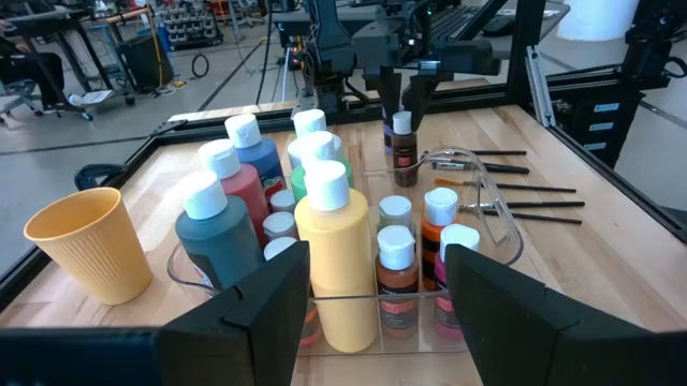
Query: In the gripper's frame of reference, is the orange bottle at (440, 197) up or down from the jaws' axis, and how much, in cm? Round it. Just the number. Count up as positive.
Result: -4
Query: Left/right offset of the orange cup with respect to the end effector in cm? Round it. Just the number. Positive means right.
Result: -24
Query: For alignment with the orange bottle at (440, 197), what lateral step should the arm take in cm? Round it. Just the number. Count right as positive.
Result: 7
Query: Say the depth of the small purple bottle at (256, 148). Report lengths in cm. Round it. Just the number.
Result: 31
